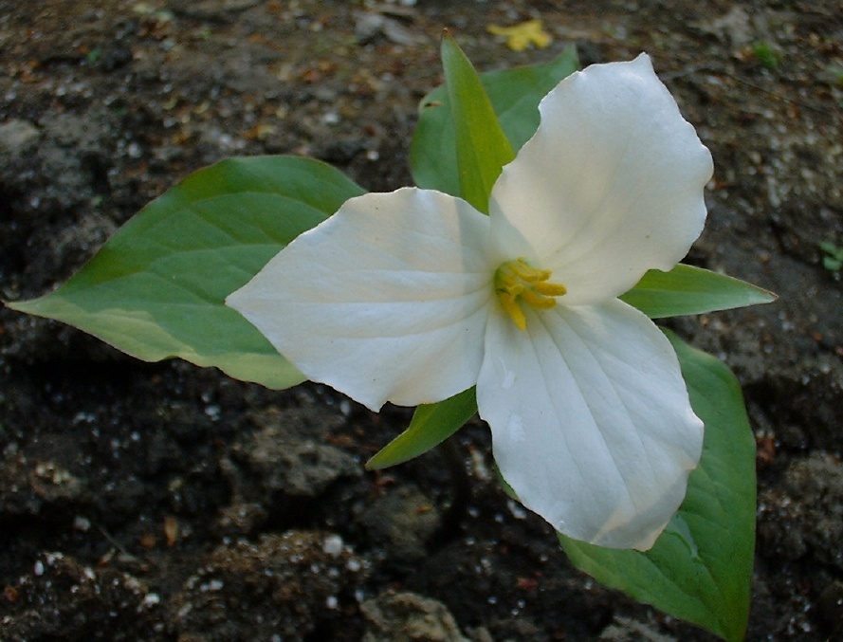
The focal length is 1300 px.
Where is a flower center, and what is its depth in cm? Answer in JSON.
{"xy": [524, 289], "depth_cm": 23.3}
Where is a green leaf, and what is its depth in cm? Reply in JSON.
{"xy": [198, 265], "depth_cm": 25.6}
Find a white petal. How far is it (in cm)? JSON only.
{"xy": [381, 298], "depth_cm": 21.2}
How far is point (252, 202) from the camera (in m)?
0.261
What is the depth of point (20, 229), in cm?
33.1
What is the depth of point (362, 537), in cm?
29.7
